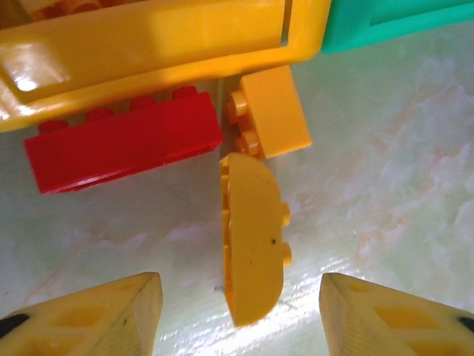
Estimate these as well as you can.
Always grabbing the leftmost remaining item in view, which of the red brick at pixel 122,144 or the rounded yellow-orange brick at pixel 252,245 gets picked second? the rounded yellow-orange brick
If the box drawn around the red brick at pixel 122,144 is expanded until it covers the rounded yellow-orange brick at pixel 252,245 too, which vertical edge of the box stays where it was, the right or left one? left
